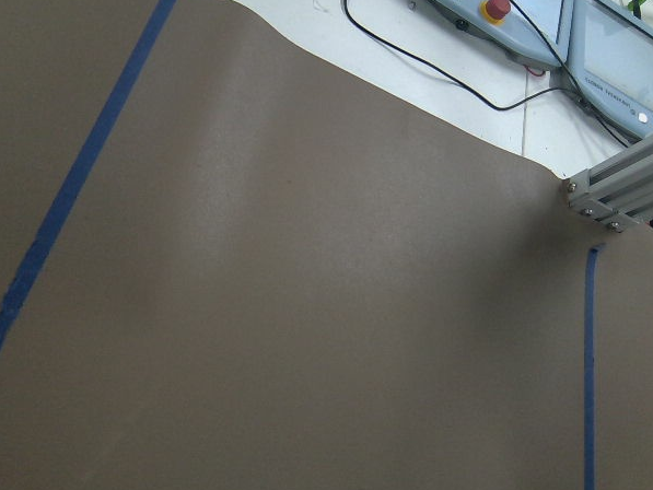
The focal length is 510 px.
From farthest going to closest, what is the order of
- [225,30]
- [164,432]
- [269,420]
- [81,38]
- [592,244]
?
[592,244]
[225,30]
[81,38]
[269,420]
[164,432]

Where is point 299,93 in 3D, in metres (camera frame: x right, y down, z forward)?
(-0.020, -0.113, 0.383)

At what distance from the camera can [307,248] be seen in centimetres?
34.2

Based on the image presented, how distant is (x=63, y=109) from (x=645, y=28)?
0.857 m

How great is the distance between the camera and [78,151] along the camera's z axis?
0.303 meters

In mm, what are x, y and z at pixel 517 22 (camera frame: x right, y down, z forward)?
(246, -286, 656)

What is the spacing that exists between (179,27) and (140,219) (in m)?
0.148

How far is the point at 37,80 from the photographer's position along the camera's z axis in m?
0.308

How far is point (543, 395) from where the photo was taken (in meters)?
0.378

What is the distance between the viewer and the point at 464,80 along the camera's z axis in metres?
0.627

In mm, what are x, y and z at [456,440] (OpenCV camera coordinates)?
(87, 131, 337)

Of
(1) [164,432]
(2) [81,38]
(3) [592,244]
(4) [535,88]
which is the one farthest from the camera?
(4) [535,88]

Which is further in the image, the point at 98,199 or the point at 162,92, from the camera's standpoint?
the point at 162,92

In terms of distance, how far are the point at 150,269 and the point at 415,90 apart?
15.95 inches

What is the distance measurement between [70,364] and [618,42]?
83.0 cm

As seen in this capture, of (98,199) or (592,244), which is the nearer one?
(98,199)

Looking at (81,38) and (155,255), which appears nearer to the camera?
(155,255)

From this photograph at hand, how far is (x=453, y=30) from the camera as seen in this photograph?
0.651 meters

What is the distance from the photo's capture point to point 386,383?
33.1cm

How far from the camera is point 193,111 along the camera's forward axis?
1.124 feet

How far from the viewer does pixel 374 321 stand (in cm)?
34.3

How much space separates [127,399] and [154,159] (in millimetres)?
145

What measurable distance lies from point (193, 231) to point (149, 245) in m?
0.027
